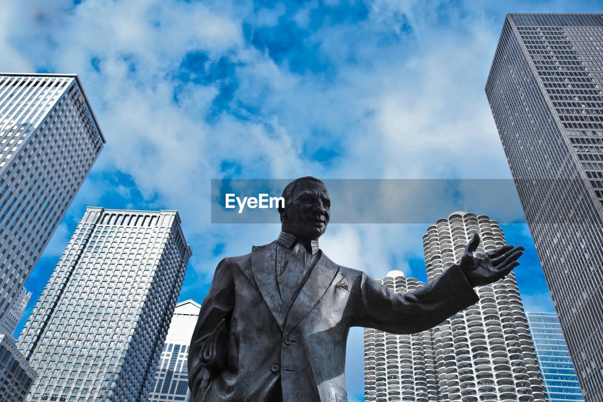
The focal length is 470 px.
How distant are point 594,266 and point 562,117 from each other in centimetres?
2636

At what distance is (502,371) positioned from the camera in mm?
64500

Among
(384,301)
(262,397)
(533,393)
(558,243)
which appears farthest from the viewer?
(558,243)

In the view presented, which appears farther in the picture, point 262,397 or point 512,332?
point 512,332

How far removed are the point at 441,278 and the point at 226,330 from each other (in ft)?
6.37

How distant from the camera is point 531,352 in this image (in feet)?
220

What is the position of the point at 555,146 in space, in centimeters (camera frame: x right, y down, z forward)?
(4175, -899, 7806)

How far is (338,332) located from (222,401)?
1.10 meters

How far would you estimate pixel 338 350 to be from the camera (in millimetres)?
3883

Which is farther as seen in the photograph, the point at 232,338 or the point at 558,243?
the point at 558,243

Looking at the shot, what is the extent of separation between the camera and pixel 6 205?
243 feet

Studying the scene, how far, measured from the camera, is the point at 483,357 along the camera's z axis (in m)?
66.8

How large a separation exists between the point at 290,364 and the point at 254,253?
1.20 metres

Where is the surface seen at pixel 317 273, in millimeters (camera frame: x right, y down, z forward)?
(142, 652, 4262)

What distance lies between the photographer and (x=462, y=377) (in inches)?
2648

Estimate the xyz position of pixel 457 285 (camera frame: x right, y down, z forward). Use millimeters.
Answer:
(1374, 742, 4172)

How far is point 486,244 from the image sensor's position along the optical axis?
7762 cm

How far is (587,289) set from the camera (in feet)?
217

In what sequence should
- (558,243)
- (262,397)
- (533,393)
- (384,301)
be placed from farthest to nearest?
(558,243), (533,393), (384,301), (262,397)

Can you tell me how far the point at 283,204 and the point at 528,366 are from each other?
72.1 m

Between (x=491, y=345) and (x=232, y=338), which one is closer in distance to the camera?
(x=232, y=338)

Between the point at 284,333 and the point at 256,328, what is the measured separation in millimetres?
248

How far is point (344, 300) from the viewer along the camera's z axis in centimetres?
422
